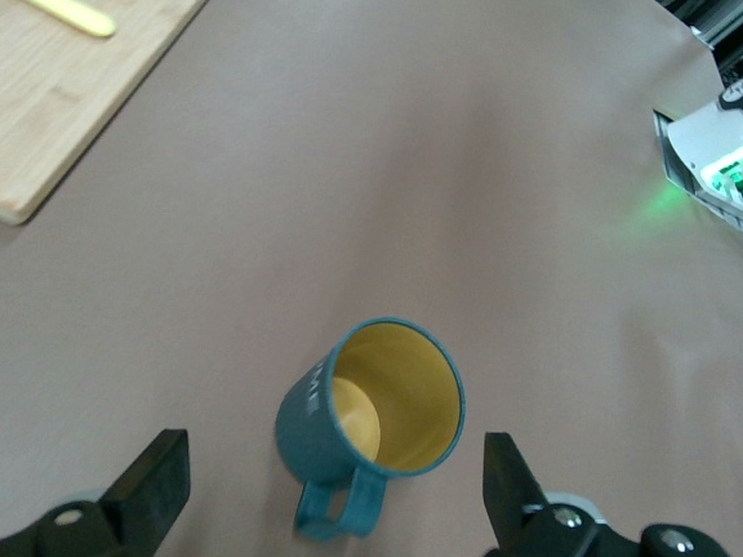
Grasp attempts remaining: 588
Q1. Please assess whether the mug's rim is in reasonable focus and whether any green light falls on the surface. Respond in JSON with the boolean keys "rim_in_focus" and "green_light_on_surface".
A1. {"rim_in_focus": true, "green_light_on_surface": true}

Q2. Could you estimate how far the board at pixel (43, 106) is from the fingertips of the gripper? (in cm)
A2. 31.1

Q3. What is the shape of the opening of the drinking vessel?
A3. Round

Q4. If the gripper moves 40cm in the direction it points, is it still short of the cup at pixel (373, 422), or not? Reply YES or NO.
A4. NO.

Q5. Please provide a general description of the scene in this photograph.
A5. A blue mug with a yellow interior stands on a plain beige-brown surface, between two black gripper fingers at the lower edge of the view. A light wooden board with a yellow object on it is partly visible at the upper left. At the right edge there is a white device that glows green.

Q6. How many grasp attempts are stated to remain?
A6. There are 588 grasp attempts remaining.

